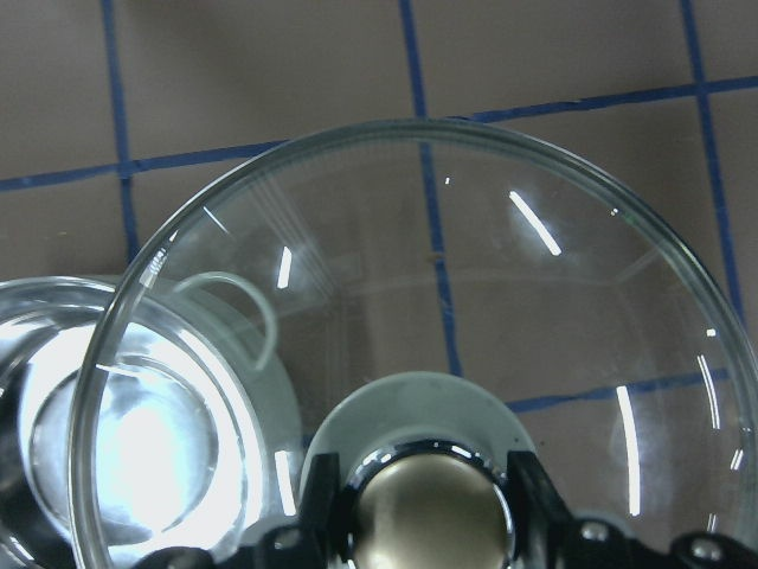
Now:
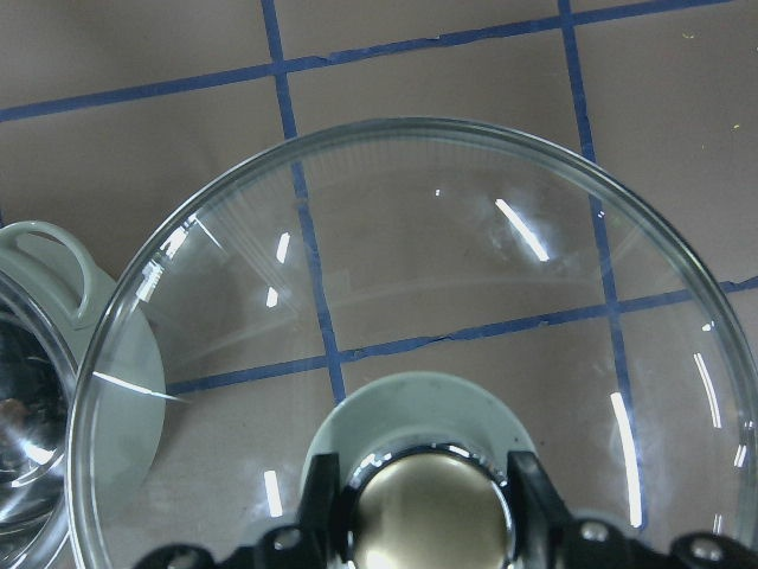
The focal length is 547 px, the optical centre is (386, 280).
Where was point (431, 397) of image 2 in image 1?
moved
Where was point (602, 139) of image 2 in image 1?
[735, 203]
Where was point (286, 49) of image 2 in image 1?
[430, 108]
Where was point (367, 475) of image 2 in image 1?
moved
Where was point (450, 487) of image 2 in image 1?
moved
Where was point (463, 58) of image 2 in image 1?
[601, 121]
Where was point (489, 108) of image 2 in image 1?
[626, 170]
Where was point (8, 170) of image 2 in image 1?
[155, 215]
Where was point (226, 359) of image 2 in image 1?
hidden
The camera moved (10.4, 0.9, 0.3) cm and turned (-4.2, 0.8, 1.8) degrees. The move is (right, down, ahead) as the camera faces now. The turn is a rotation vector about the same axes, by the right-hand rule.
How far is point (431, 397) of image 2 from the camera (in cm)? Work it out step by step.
Match in image 1: it moved, so can't triangulate
Depth by eye ≈ 16.1 cm
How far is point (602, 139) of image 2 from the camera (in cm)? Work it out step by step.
Match in image 1: (735, 203)
Lens distortion: small
Corrected for the turn = (735, 203) rotated by (4.2, -0.8, -1.8) degrees = (726, 152)
Parallax in x = 726 - 602 = 124 px
Pixels from centre = 726 - 386 = 340 px
Depth = (focal length × move right - pixels from centre × move ahead) / parallax = (547 × 10.4 - 340 × 0.3) / 124 = (5688.8 - 102) / 124 = 5586.8 / 124 = 45.1 cm
